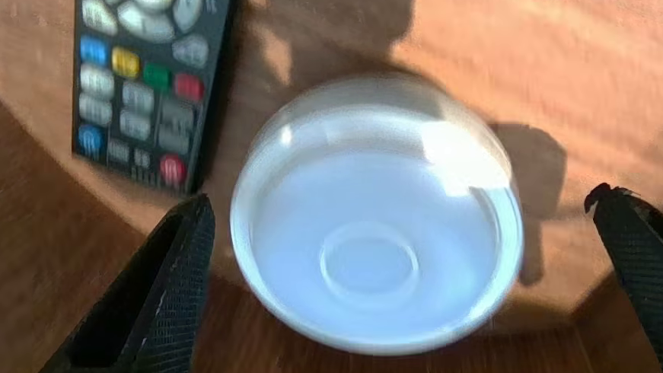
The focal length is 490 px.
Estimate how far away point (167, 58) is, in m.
0.161
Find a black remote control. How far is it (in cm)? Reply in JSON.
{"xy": [145, 52], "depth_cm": 16.1}
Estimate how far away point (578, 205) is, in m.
0.181
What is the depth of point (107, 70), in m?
0.166
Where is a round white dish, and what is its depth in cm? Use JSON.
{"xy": [374, 215], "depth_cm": 12.6}
